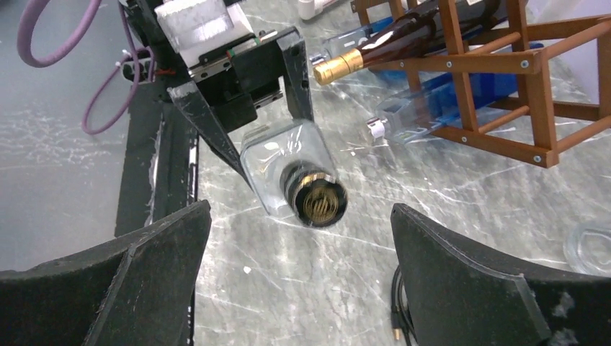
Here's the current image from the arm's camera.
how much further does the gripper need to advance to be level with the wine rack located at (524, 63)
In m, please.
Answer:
0.197
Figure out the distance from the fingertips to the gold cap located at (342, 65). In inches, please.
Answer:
12.2
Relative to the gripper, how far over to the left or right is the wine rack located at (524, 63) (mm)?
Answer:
215 to the right
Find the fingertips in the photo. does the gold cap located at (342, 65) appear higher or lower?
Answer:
higher
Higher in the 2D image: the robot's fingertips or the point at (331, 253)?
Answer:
the robot's fingertips
